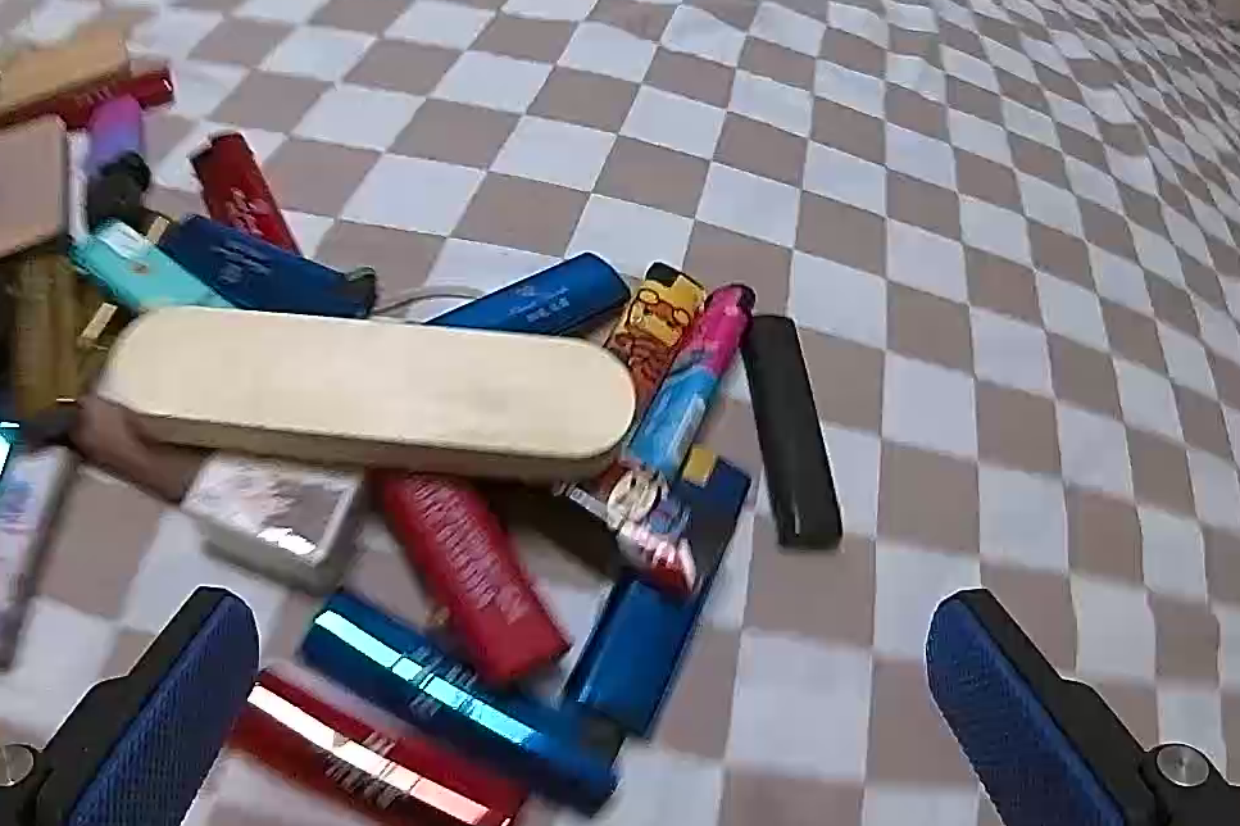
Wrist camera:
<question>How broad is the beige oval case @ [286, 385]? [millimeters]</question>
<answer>37 mm.</answer>
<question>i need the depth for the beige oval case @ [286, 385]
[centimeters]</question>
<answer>18.1 cm.</answer>
